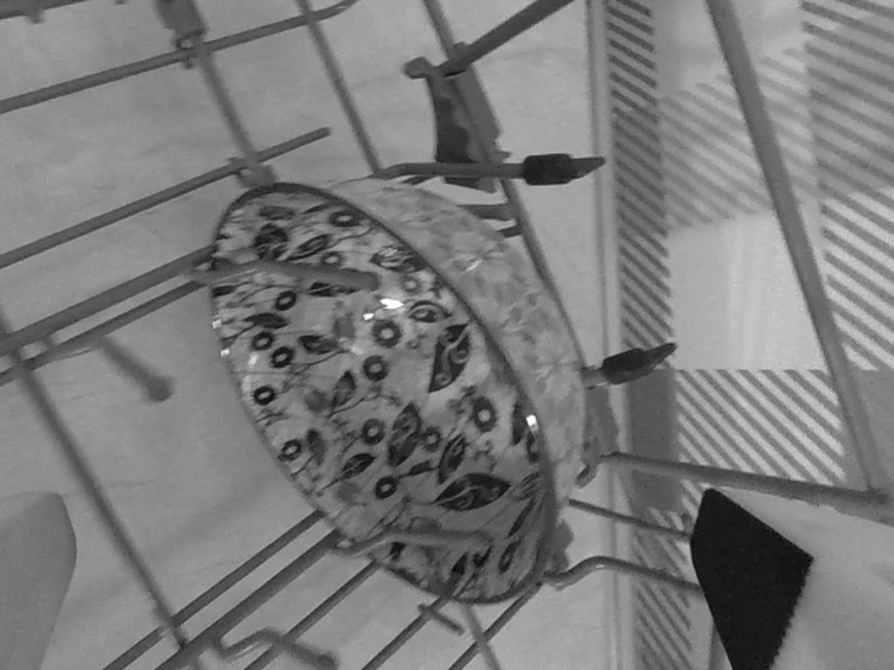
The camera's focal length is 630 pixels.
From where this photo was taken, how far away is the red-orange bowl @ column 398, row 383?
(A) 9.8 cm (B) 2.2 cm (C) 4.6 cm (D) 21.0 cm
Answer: D
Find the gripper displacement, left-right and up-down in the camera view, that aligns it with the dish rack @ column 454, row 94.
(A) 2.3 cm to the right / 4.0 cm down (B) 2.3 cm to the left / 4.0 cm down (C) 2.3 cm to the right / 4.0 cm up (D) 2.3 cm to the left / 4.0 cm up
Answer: C
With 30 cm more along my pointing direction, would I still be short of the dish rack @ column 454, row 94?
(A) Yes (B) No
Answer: B
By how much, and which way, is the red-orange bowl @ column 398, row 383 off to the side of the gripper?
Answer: 0.6 cm to the right
